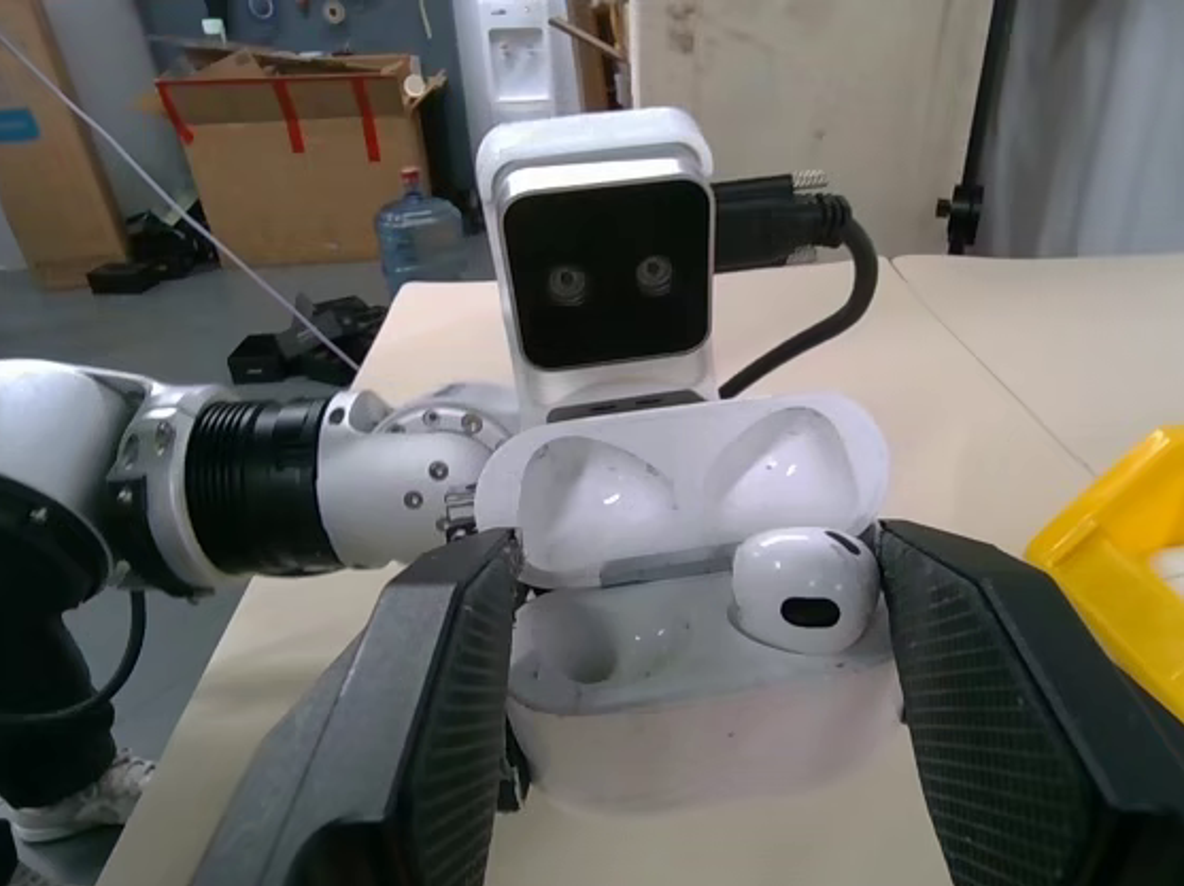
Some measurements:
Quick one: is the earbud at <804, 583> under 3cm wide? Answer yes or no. Yes.
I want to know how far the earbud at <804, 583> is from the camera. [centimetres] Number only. 10.1
